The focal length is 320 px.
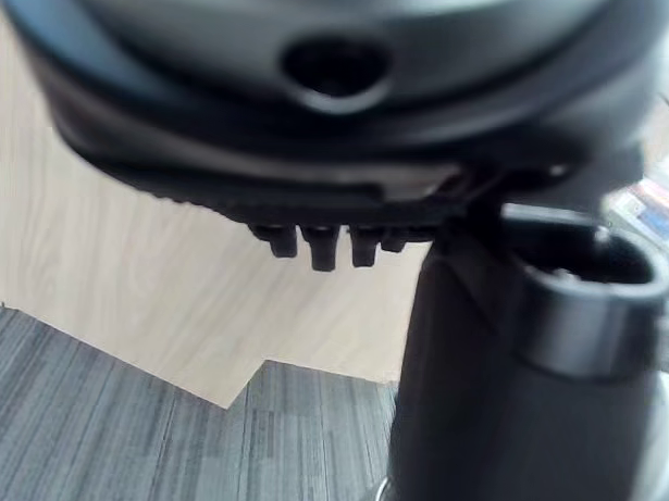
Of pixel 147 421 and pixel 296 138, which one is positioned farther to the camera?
pixel 147 421

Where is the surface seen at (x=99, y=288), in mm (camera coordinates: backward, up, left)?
(-561, -66, 397)

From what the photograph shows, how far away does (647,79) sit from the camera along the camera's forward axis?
66mm

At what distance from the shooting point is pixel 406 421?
0.06 metres

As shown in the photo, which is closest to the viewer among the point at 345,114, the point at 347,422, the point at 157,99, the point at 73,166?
the point at 345,114

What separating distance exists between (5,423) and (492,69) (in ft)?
2.46

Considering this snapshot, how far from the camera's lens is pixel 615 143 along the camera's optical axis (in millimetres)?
69

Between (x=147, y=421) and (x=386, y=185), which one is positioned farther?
(x=147, y=421)

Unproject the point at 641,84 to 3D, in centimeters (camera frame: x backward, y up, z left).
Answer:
(-6.3, 3.3, -6.1)

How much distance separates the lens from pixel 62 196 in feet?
1.47

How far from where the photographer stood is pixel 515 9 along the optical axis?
43mm

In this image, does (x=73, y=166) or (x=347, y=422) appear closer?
(x=73, y=166)

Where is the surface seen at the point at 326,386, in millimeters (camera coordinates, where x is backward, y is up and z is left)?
(-829, -356, 20)

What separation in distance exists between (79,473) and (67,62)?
661 millimetres

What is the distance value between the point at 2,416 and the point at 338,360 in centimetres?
63.2

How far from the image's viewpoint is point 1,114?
37.0 cm

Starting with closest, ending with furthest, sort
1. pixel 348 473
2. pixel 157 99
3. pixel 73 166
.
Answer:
pixel 157 99
pixel 73 166
pixel 348 473

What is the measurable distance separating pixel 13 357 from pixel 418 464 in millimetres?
771

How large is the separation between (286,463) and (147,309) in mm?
414

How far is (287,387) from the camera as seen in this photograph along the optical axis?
0.78 metres

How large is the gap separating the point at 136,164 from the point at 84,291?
2.072 feet

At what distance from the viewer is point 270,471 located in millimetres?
629

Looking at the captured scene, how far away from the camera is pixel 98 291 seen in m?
0.56
